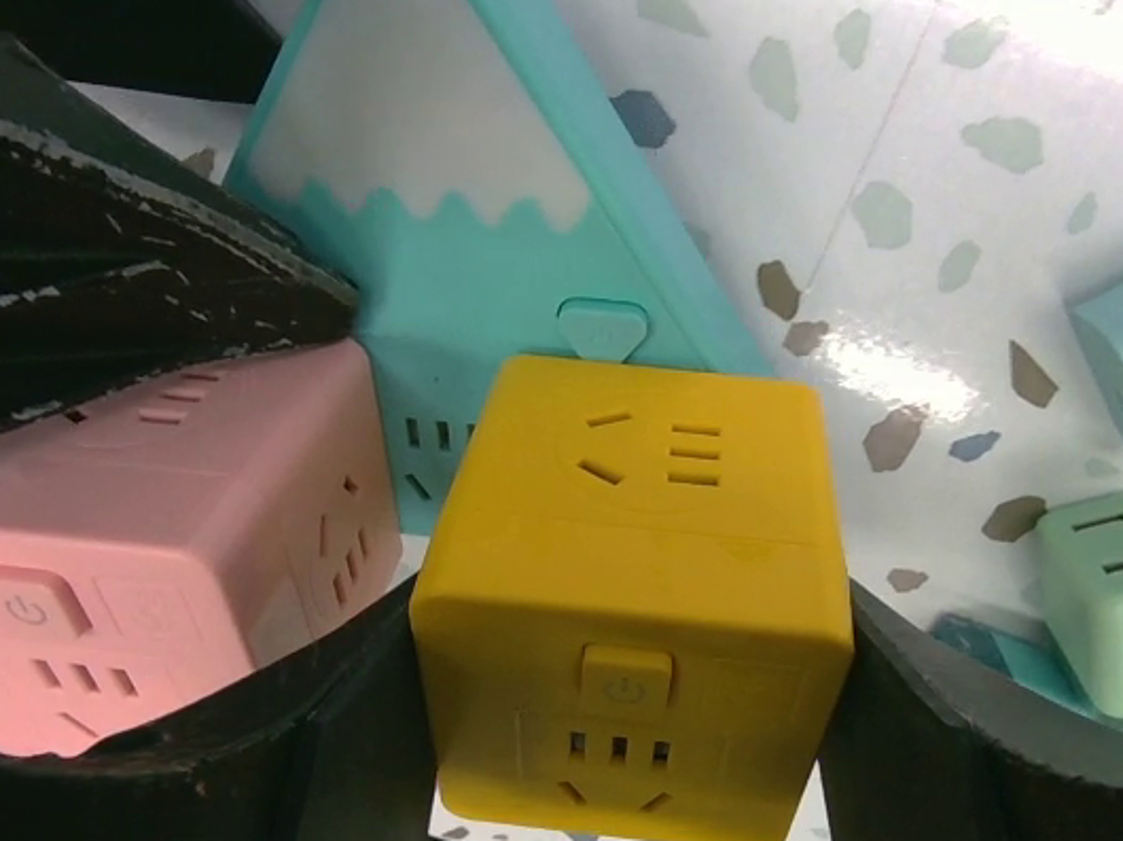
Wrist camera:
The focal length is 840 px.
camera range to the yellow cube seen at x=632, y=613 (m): 0.106
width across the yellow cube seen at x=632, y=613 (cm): 5.6
